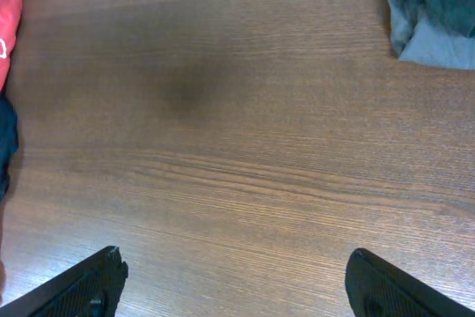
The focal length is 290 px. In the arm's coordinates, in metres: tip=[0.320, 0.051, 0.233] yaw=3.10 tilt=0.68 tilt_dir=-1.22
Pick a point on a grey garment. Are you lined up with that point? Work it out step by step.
Grey garment: at (429, 44)
Where the gripper would land if lowered straight down: (298, 228)
Gap right in the picture ≈ 0.139 m
Gap up in the picture ≈ 0.185 m
Picture right, in the arm's axes = (cos(yaw), sin(yaw)) = (cos(3.10), sin(3.10)) = (-0.999, 0.042)
Picture up, in the arm's axes = (-sin(yaw), cos(yaw)) = (-0.042, -0.999)
Move = gap right × picture right + gap up × picture up = 0.139 × (-0.999, 0.042) + 0.185 × (-0.042, -0.999) = (-0.147, -0.179) m
Goal = tip + move = (0.320, 0.051) + (-0.147, -0.179) = (0.173, -0.128) m
Distance to move = √((-0.147)² + (-0.179)²) = 0.232 m
Lined up (within 0.02 m)? 0.232 ≥ 0.02, so no
